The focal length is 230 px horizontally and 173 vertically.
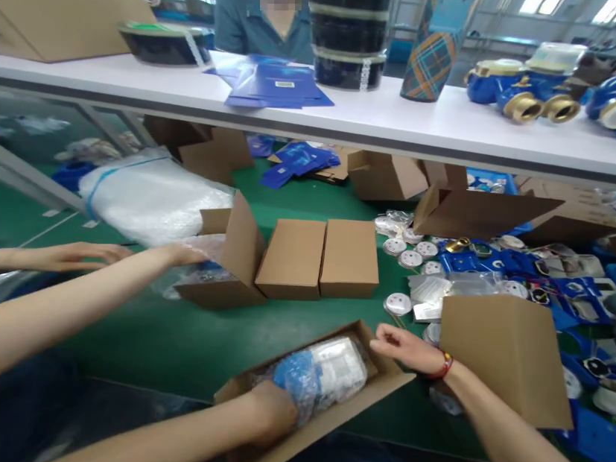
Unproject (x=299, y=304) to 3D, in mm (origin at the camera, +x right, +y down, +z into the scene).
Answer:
(-19, 242, 574)

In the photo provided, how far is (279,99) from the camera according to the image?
328mm

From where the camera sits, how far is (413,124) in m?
0.284

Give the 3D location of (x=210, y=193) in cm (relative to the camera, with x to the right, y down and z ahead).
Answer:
(-28.0, -14.5, 75.6)

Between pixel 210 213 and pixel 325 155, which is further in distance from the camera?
pixel 325 155

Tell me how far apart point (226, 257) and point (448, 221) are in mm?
581

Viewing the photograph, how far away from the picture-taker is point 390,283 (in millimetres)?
607

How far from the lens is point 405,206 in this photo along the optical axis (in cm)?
84.0

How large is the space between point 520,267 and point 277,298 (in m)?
0.687

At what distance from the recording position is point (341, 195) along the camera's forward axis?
883 millimetres

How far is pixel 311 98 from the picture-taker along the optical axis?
0.332 metres

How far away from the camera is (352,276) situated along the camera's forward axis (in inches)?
18.70

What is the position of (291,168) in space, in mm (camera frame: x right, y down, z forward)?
(-60, -332, 955)

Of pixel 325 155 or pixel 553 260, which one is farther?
pixel 325 155

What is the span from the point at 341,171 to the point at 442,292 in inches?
27.11

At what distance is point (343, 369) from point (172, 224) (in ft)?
2.114

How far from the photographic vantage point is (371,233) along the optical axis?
0.554 metres

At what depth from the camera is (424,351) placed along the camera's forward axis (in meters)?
0.292

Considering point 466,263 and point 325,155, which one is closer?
point 466,263

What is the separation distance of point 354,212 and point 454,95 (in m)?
0.487

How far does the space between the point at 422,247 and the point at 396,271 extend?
0.134 m
